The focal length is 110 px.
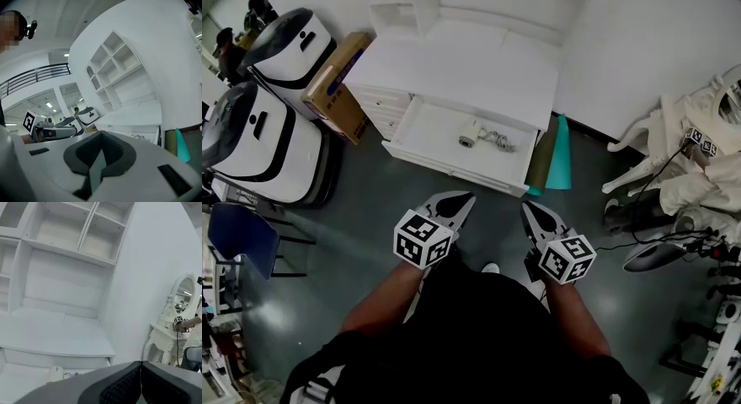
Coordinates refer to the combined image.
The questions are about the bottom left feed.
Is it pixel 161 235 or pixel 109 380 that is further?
pixel 161 235

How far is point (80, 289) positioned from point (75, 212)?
0.64 metres

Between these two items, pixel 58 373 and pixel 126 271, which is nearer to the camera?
pixel 58 373

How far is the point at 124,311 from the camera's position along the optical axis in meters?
1.17

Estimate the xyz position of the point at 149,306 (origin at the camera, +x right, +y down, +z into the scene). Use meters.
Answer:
(0.570, 0.034, 1.230)

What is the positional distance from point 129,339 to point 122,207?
1.44 meters

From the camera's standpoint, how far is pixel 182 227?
3.501 feet

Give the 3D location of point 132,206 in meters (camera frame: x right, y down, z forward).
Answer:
(0.203, -0.828, 0.757)

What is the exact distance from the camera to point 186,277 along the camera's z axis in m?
1.22

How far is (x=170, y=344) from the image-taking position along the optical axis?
0.95 metres

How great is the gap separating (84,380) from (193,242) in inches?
77.84

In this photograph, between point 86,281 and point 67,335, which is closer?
point 67,335

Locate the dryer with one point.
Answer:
[56, 372]

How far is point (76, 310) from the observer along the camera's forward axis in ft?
3.54

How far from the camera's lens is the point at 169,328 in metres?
1.17

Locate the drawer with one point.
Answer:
[4,376]

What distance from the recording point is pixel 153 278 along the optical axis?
1.16 meters

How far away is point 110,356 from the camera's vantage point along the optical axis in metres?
0.57

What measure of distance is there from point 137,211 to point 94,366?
4.659 ft
